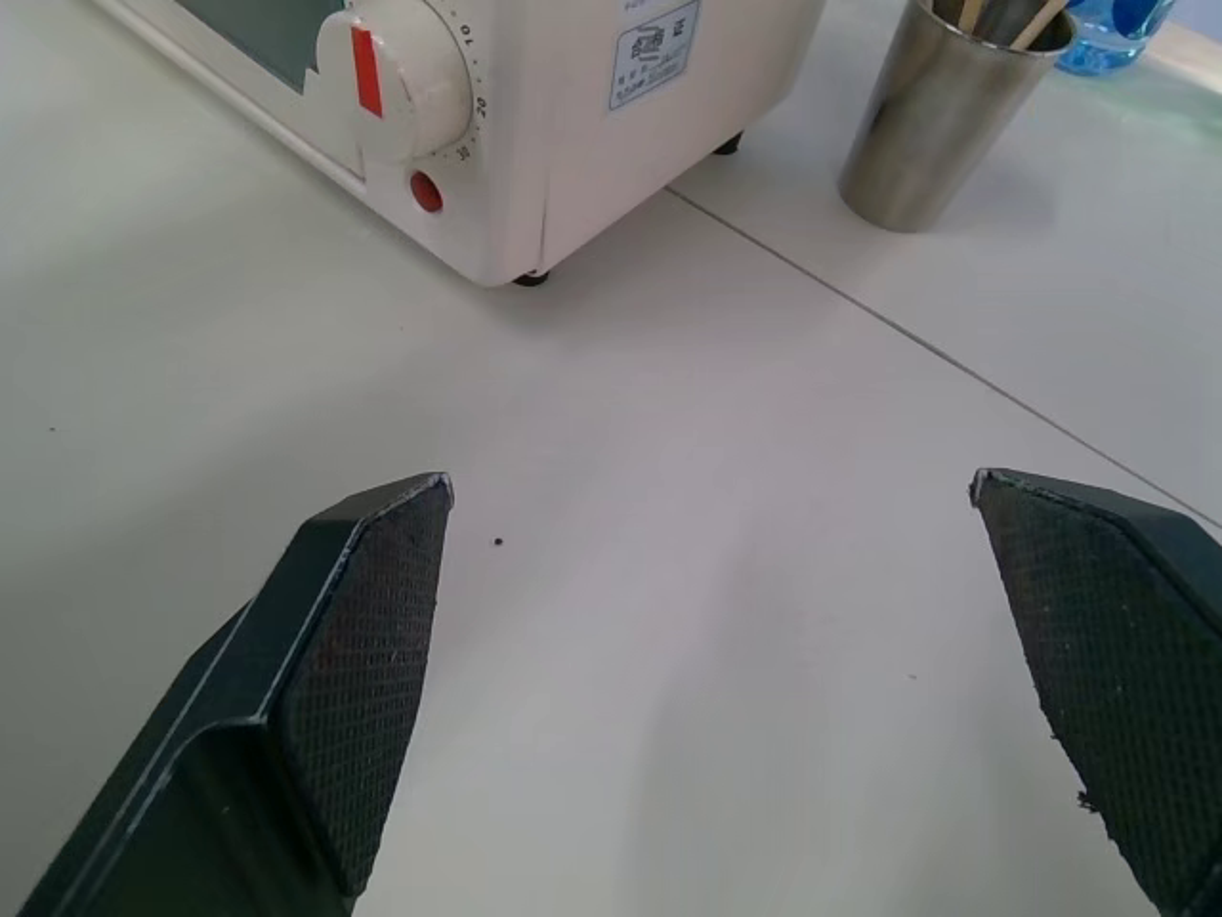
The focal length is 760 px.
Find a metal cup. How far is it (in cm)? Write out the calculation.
Location: (949, 106)
Endpoints: (889, 52), (998, 136)
Span in pixels = sqrt((998 - 889)**2 + (136 - 52)**2) = 138 px
Real span ~ 5.5 cm
Distance = focal length * real span / span in pixels = 760 * 5.5 / 138 = 30.3 cm
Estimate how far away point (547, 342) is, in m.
0.261
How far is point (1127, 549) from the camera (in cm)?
7.2
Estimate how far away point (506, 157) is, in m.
0.202
